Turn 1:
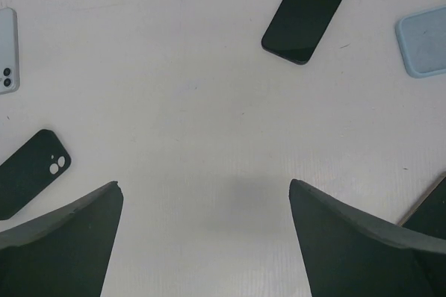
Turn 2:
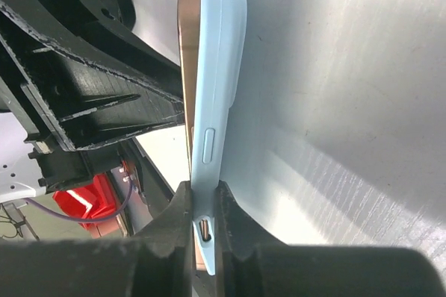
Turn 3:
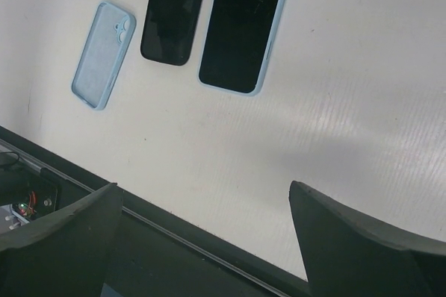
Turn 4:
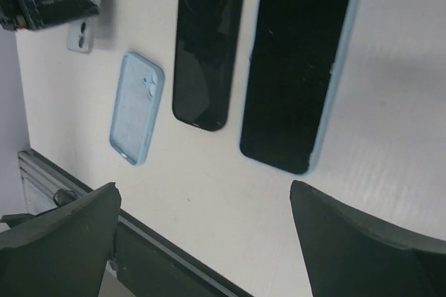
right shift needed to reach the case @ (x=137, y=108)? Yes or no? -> no
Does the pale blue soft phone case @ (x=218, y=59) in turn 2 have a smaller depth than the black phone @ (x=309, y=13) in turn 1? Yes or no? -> yes
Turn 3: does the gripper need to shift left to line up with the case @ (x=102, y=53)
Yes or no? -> yes
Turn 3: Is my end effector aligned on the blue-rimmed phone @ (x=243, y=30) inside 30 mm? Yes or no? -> no
